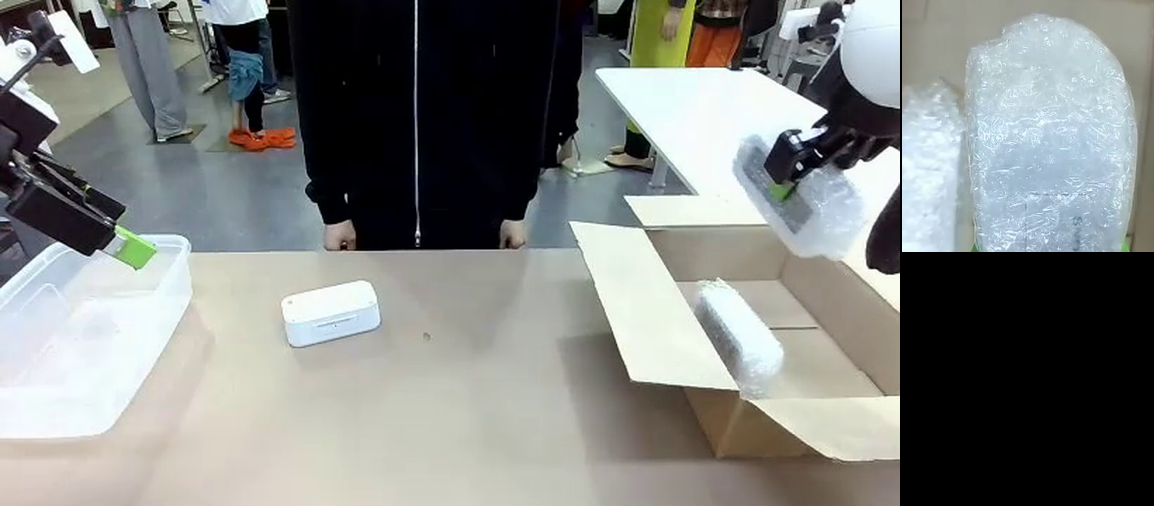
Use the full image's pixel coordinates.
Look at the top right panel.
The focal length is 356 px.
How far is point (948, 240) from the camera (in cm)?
23.7
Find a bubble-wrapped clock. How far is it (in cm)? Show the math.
Location: (1049, 152)
Edges: (972, 193), (1134, 181)
Size in the image = √((1134 - 972)² + (193 - 181)²) = 162 px
Real size ≈ 5.1 cm
Distance from the camera = focal length · real size / size in the image = 356 · 5.1 / 162 = 11.2 cm
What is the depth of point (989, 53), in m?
0.109
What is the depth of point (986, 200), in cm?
10.7
